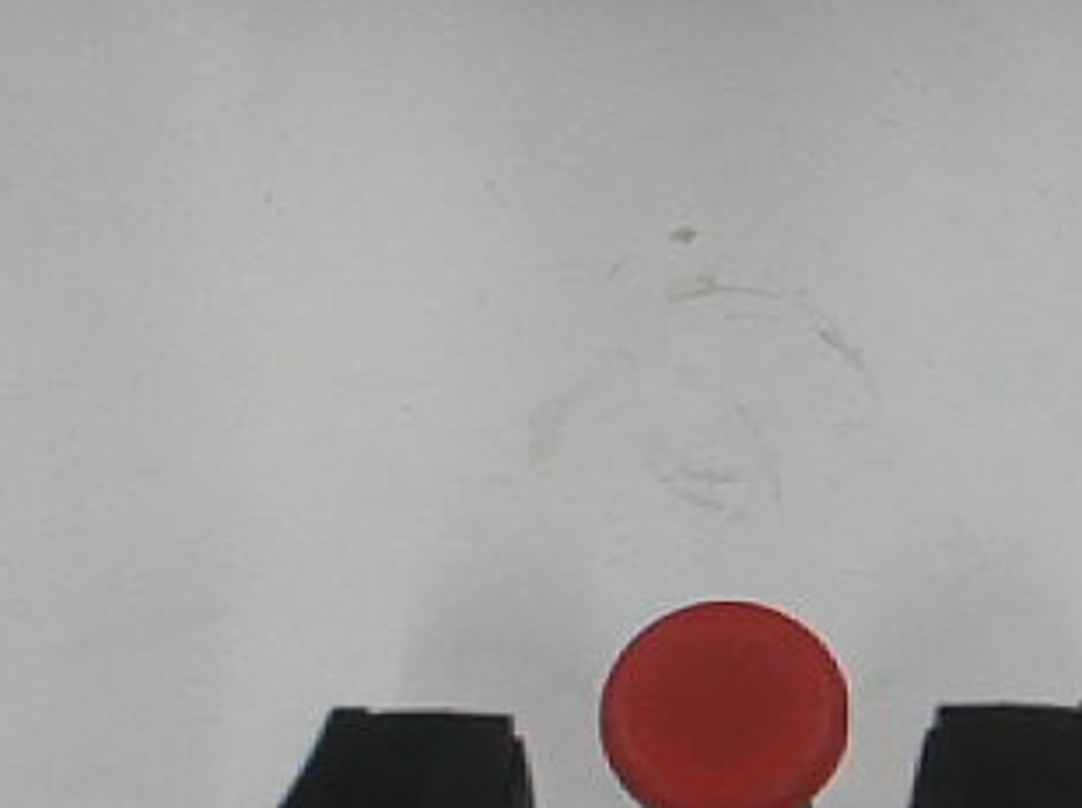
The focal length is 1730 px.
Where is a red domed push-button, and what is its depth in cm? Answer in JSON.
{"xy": [719, 704], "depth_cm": 26.8}
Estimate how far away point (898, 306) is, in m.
0.416
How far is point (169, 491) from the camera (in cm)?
38.5
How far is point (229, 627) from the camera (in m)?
0.364
